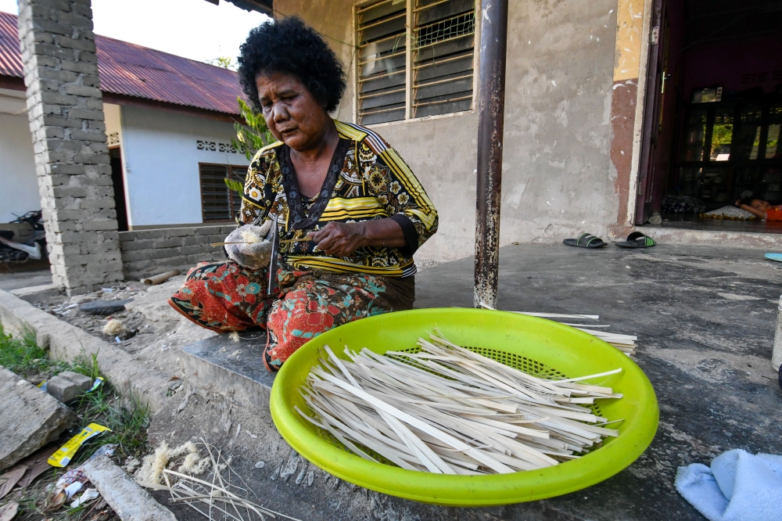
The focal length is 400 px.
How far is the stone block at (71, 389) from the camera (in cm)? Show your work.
Endpoints: (52, 395), (87, 376)
True size ≈ 23.2 cm
Size in the image = √((87 - 52)² + (395 - 376)²) = 40 px
Distance = focal length × true size / size in the image = 400 × 23.2 / 40 = 232.0 cm
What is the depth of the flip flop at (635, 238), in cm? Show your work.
Endpoints: (615, 243), (656, 243)
True size ≈ 36.1 cm
Size in the image = 656 - 615 = 41 px
Distance = focal length × true size / size in the image = 400 × 36.1 / 41 = 352.2 cm
